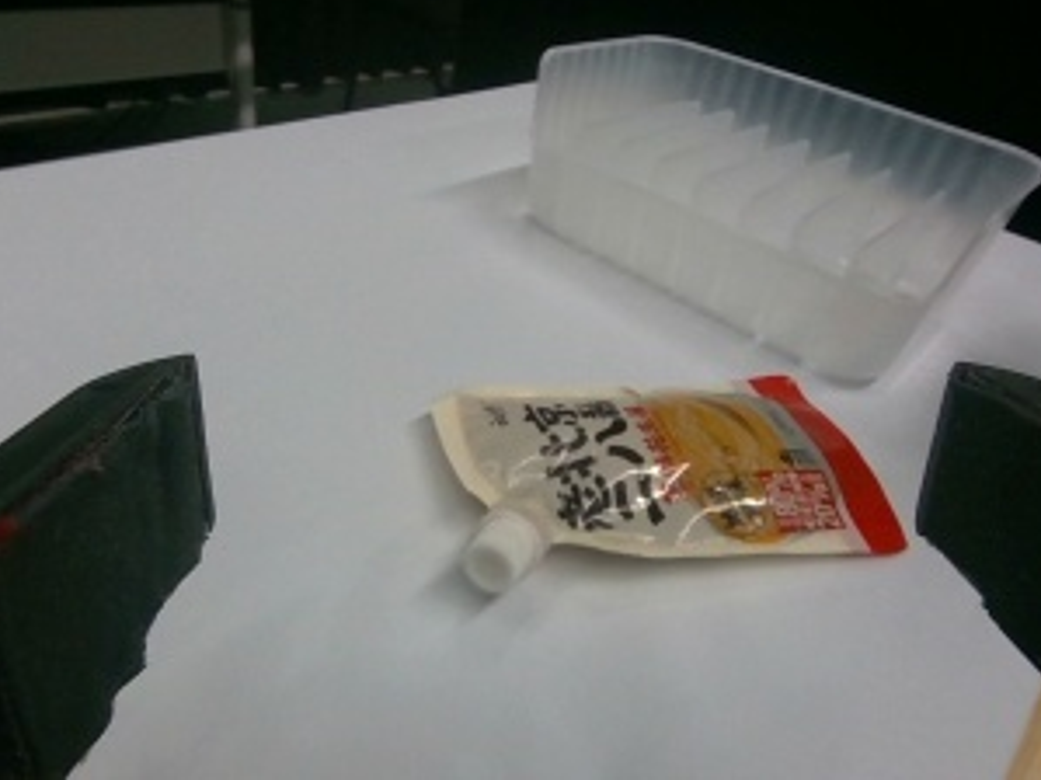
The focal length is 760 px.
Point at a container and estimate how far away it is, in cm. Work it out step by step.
Pixel: (795, 200)
Opposite edges: (533, 134), (963, 274)
Apparent span = sqrt((963 - 533)^2 + (274 - 134)^2) = 452 px
Actual span ≈ 22.4 cm
Distance = focal length * actual span / apparent span = 760 * 22.4 / 452 = 37.7 cm
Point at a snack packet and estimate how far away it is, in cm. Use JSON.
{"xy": [645, 475], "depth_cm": 26.0}
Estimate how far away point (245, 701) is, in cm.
19.4
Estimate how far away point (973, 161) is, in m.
0.394
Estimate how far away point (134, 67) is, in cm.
167.4
